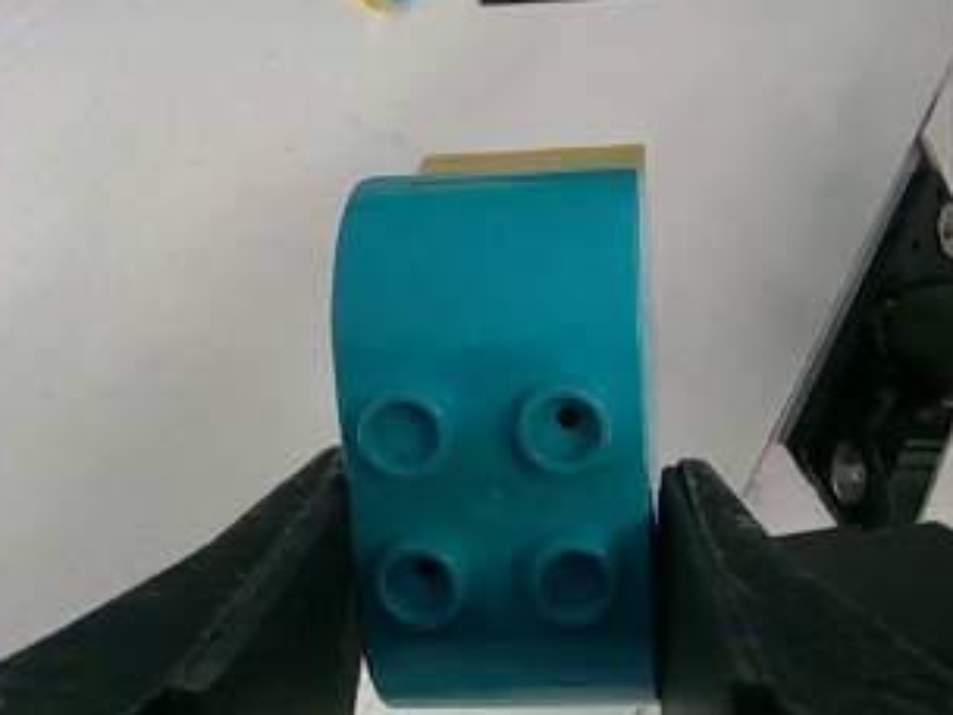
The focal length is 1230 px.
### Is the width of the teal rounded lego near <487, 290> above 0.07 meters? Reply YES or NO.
NO

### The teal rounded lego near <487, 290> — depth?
Approximately 0.125 meters

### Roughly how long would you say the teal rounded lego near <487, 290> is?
Approximately 0.058 meters

